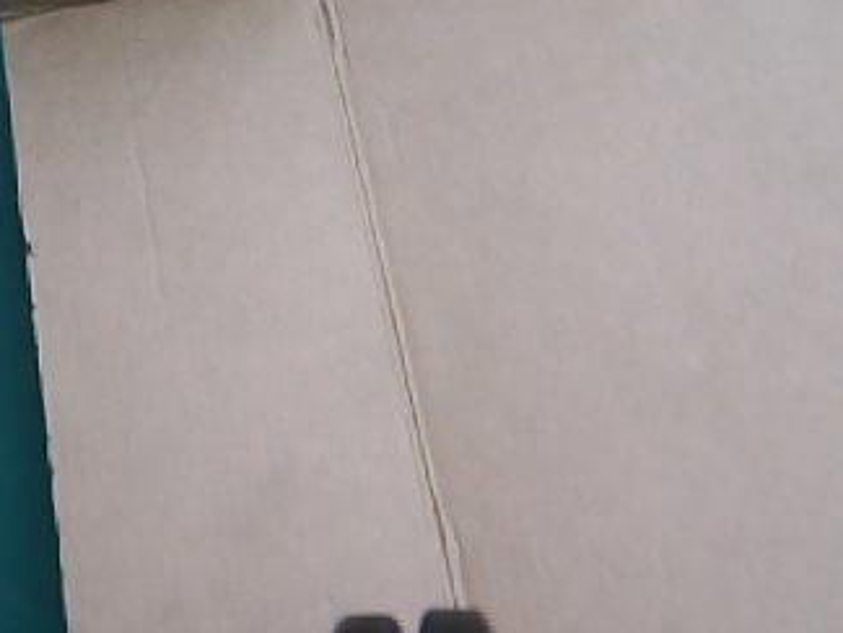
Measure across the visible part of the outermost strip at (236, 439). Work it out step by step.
Actual size ≈ 9.8 cm
Opposite edges: (52, 460), (410, 420)
Size in the image = √((410 - 52)² + (460 - 420)²) = 360 px
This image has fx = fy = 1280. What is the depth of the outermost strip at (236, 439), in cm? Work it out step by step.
Distance from the camera = focal length · actual size / size in the image = 1280 · 9.8 / 360 = 34.8 cm
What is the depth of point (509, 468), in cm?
33.3
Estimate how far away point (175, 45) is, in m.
0.385
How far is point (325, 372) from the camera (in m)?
0.348
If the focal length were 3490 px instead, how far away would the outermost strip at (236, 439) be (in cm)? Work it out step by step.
Distance from the camera = focal length · actual size / size in the image = 3490 · 9.8 / 360 = 95.0 cm
